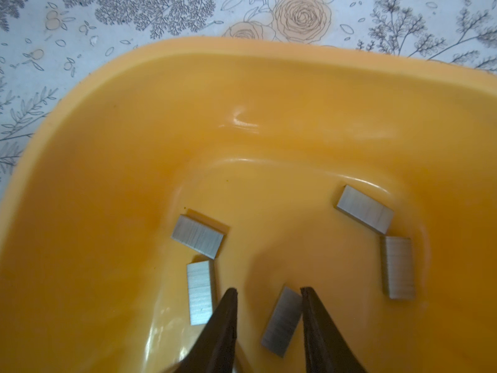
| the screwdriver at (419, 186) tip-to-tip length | no screwdriver in view |
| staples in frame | yes |
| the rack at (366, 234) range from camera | no rack visible |
